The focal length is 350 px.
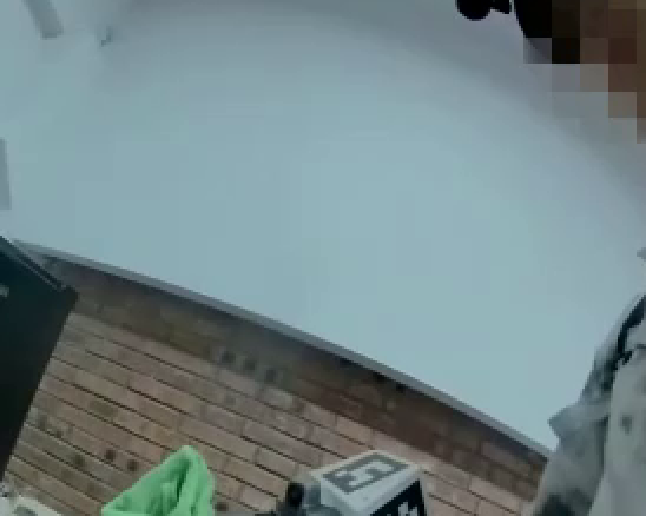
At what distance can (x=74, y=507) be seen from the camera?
65.6 centimetres

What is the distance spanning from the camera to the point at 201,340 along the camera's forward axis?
995 millimetres

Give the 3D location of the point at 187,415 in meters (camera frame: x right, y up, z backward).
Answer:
(-0.356, -0.434, -0.886)

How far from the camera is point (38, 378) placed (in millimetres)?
424

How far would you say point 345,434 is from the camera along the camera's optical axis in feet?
3.28

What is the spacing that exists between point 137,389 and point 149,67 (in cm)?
117.6

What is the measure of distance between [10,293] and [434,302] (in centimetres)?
104.5

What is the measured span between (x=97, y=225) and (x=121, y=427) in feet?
2.01

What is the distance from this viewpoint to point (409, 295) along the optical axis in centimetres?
108.8

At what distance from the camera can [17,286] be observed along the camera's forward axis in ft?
1.17

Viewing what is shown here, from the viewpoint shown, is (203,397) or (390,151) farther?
(390,151)

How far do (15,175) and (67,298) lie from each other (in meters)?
0.67

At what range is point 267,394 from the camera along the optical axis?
0.98m

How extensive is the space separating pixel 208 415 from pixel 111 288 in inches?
20.08

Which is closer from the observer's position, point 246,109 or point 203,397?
point 203,397

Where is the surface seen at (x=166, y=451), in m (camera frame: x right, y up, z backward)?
(-0.402, -0.526, -0.821)

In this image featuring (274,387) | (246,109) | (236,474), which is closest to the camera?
(236,474)

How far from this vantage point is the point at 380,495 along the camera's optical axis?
20.1 cm

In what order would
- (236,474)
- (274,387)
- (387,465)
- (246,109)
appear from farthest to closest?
(246,109), (274,387), (236,474), (387,465)

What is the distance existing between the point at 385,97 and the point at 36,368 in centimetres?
139.5

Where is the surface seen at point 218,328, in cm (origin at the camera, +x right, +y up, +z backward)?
(-29.8, -20.0, -102.5)

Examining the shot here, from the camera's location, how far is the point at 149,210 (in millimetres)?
982

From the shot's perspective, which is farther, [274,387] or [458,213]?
[458,213]
